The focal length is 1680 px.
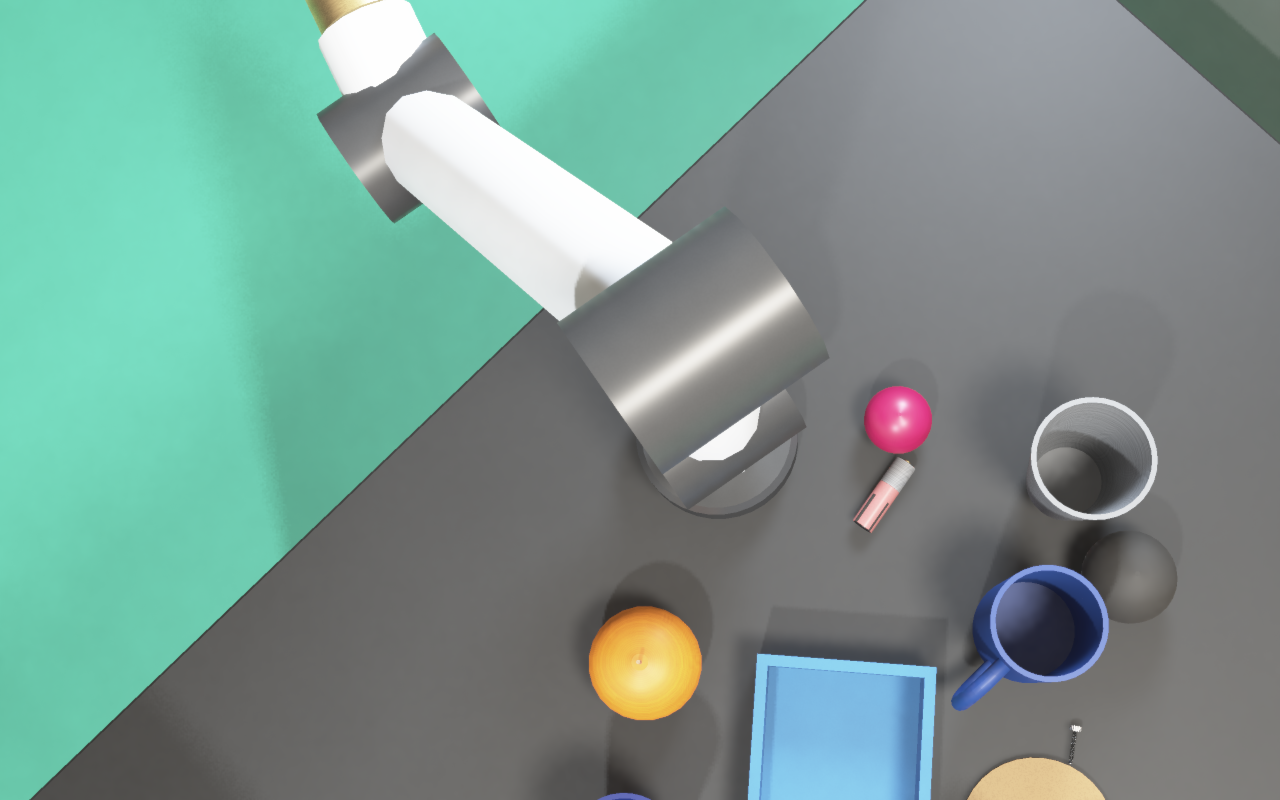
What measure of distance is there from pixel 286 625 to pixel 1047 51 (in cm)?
63.2

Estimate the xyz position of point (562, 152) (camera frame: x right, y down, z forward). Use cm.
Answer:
(-9.5, -30.4, 205.8)

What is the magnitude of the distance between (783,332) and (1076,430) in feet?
1.360

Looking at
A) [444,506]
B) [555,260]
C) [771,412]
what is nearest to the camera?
[555,260]

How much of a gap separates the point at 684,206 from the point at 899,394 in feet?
0.649

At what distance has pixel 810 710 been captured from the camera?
105.6 centimetres

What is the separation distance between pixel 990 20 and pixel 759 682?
468mm

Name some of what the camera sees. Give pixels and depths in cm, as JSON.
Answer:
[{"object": "ball", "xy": [897, 419], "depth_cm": 104.2}, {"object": "mug", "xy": [1035, 631], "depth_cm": 104.9}]

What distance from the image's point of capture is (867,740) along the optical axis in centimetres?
104.9

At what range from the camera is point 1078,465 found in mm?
1064

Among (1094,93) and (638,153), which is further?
(638,153)

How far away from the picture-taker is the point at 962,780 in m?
1.042

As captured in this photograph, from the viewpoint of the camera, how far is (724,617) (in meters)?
1.075

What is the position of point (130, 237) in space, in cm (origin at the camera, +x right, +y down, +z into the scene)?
(-63.7, -20.3, 209.7)

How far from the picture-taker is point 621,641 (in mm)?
1017

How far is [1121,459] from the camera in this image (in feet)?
3.323

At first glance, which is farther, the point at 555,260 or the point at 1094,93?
the point at 1094,93

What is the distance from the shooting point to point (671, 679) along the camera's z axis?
39.87 inches
